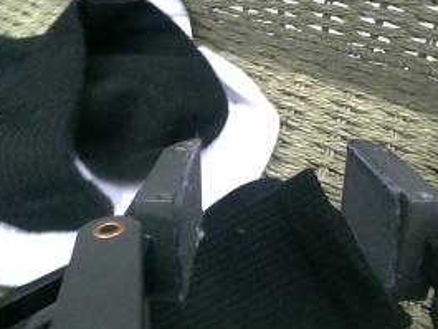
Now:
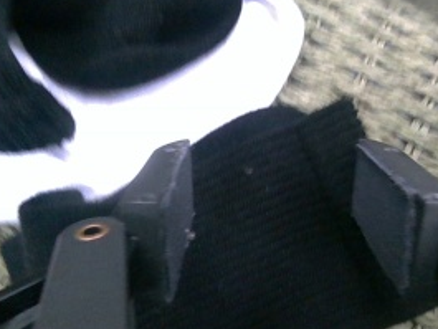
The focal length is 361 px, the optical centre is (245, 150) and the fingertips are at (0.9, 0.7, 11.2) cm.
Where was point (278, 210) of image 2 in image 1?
[267, 260]
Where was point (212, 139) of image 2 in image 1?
[213, 210]
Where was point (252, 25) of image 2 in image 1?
[239, 120]
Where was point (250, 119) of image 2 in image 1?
[241, 192]
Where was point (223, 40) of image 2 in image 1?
[218, 134]
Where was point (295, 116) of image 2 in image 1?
[275, 185]
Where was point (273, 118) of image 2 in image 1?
[259, 188]
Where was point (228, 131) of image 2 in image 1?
[225, 203]
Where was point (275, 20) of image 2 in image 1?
[257, 113]
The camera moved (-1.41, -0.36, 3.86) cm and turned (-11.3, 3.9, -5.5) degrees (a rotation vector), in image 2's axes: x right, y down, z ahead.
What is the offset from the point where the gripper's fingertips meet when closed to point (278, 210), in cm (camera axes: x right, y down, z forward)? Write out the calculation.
Match in image 1: (267, 260)
Lens distortion: small
Without the rotation = (267, 260) rotated by (11.3, -3.9, 5.5) degrees = (235, 186)
Shift in x = 235 - 278 = -43 px
Pixels from centre = 235 - 245 = -10 px
Depth = (focal length * move right - pixels from centre * move ahead) / shift = (361 * (-1.41) - (-10) * 3.86) / (-43) = (-509.01 - (-38.6)) / (-43) = -470.41 / (-43) = 10.9 cm
Right of the camera = (x - centre x) * depth / focal length = (278 - 245) * 10.9 / 361 = 1.0 cm
Down from the camera = (y - centre y) * depth / focal length = (210 - 150) * 10.9 / 361 = 1.8 cm
From the fingertips = (right, down, depth) - fingertips = (1.0, 1.8, 10.9) - (0.9, 0.7, 11.2) = (0.1, 1.1, -0.3) cm
Between the fingers? maybe
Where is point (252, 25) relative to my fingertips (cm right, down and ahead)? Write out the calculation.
Match in image 1: (239, 120)
Lens distortion: small
Without the rotation = (239, 120) rotated by (11.3, -3.9, 5.5) degrees = (220, 44)
Shift in x = 220 - 252 = -32 px
Pixels from centre = 220 - 245 = -25 px
Depth = (focal length * move right - pixels from centre * move ahead) / shift = (361 * (-1.41) - (-25) * 3.86) / (-32) = (-509.01 - (-96.5)) / (-32) = -412.51 / (-32) = 12.9 cm
Right of the camera = (x - centre x) * depth / focal length = (252 - 245) * 12.9 / 361 = 0.3 cm
Down from the camera = (y - centre y) * depth / focal length = (25 - 150) * 12.9 / 361 = -4.5 cm
From the fingertips = (right, down, depth) - fingertips = (0.3, -4.5, 12.9) - (0.9, 0.7, 11.2) = (-0.6, -5.2, 1.7) cm
Between the fingers? no
